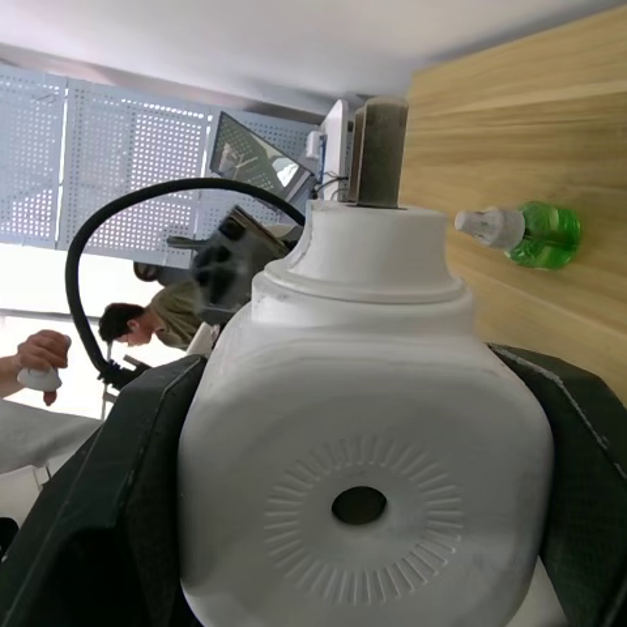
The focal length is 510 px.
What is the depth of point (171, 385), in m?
0.079
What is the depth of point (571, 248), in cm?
36.4
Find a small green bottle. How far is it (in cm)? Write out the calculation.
Position in the image: (537, 234)
Edge pixels: (517, 209), (517, 263)
Apparent span = 263 - 209 = 54 px
Physical span ~ 4.1 cm
Distance from the camera = focal length * physical span / apparent span = 510 * 4.1 / 54 = 38.7 cm
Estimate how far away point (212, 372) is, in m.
0.077
